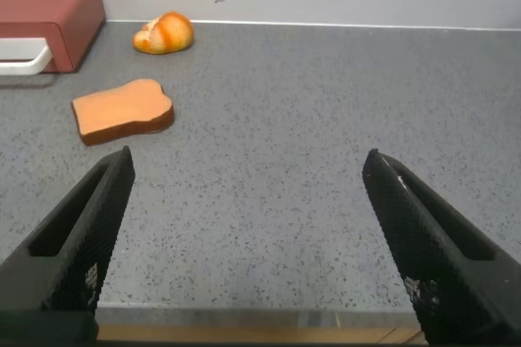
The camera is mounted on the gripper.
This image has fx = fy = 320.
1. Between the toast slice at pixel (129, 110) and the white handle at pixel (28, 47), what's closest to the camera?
toast slice
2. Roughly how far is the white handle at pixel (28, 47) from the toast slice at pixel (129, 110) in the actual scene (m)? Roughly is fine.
0.20
